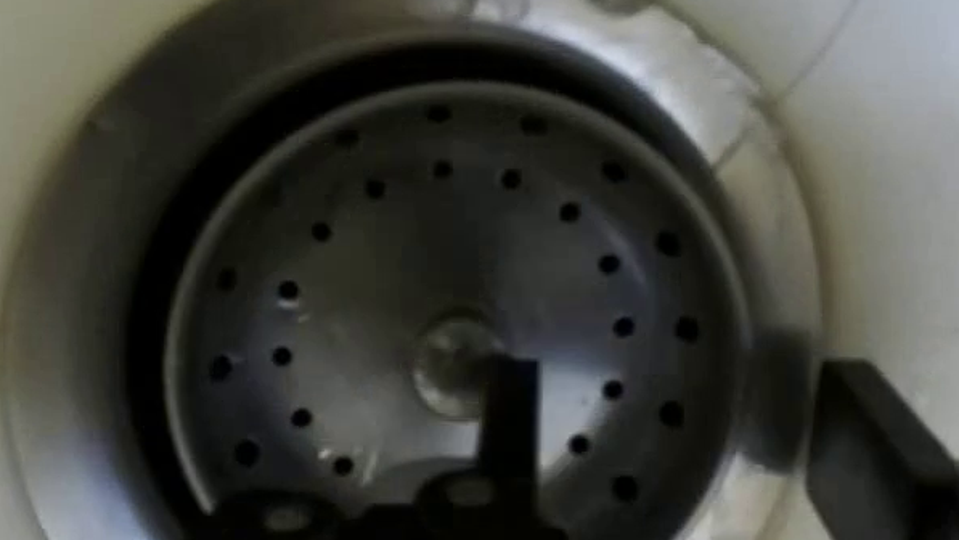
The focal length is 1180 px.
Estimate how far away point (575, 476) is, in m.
0.167
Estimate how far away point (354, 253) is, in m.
0.154
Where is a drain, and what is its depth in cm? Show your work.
Location: (413, 243)
Edges: (184, 267), (736, 359)
Apparent size = √((736 − 184)² + (359 − 267)²) = 560 px
True size ≈ 7.7 cm
Distance = focal length × true size / apparent size = 1180 × 7.7 / 560 = 16.2 cm
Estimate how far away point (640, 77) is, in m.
0.153
